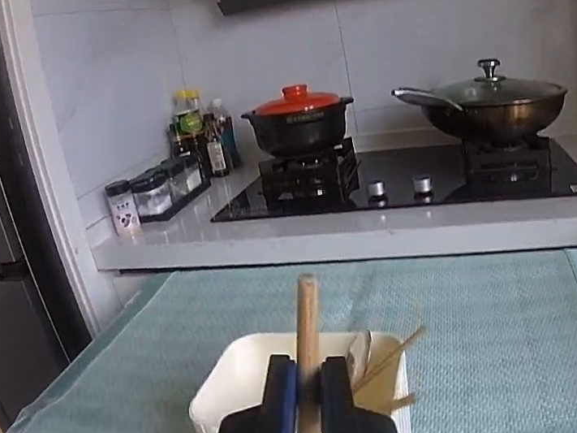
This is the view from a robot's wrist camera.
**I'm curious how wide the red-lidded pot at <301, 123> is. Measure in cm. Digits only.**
21.6

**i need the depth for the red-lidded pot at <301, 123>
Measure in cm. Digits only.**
102.8

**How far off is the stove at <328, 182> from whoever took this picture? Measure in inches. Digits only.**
41.8

